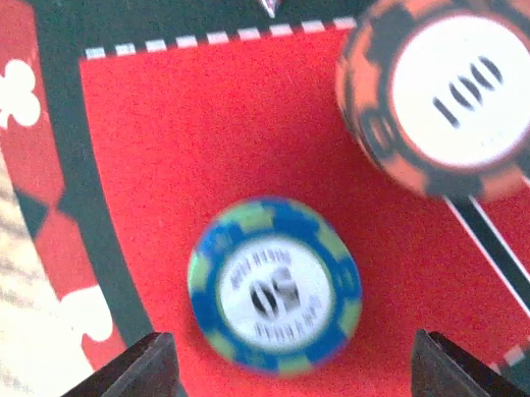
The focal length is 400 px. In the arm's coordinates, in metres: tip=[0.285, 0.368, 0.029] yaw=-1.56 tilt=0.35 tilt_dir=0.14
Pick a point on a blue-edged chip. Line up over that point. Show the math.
Blue-edged chip: at (274, 288)
Spot straight below the gripper: (294, 356)
Error right in the image: about -0.005 m
Error up in the image: about 0.017 m
Image right, in the arm's axes = (cos(yaw), sin(yaw)) = (cos(-1.56), sin(-1.56)) = (0.011, -1.000)
Image up, in the arm's axes = (-sin(yaw), cos(yaw)) = (1.000, 0.011)
Move = error right * image right + error up * image up = -0.005 * (0.011, -1.000) + 0.017 * (1.000, 0.011) = (0.017, 0.005) m
Target = tip + move = (0.285, 0.368) + (0.017, 0.005) = (0.302, 0.373) m
Length of the move = sqrt(0.017^2 + 0.005^2) = 0.018 m
Lined up to begin with (within 0.02 m)? 0.018 < 0.02, so yes
